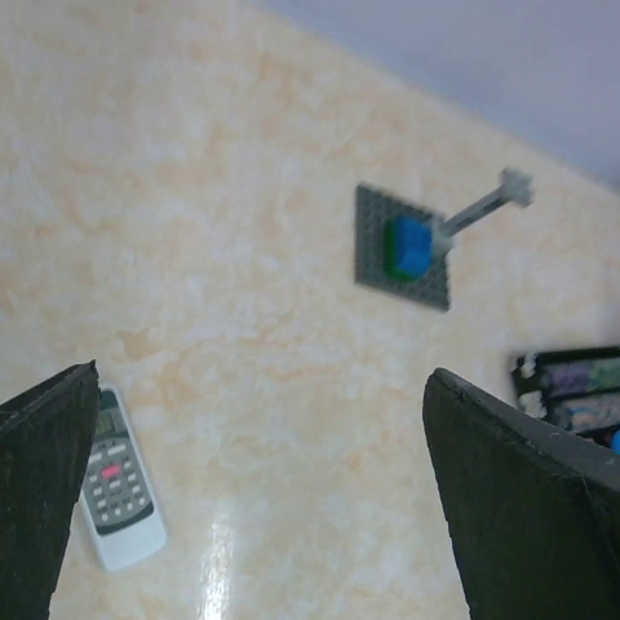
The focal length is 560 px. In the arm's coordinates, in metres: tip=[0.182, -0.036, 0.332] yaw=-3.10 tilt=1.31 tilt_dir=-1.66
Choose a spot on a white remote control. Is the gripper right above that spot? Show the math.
White remote control: at (127, 528)
Spot straight below the gripper: (66, 492)
Error right in the image ≈ 0.046 m
Error up in the image ≈ -0.025 m
Image right, in the arm's axes = (cos(yaw), sin(yaw)) = (cos(-3.10), sin(-3.10)) = (-0.999, -0.042)
Image up, in the arm's axes = (-sin(yaw), cos(yaw)) = (0.042, -0.999)
Move = error right × image right + error up × image up = 0.046 × (-0.999, -0.042) + (-0.025) × (0.042, -0.999) = (-0.047, 0.023) m
New position = tip + move = (0.182, -0.036) + (-0.047, 0.023) = (0.135, -0.013) m
Distance to move = √((-0.047)² + 0.023²) = 0.052 m
Lined up (within 0.02 m)? 0.052 ≥ 0.02, so no
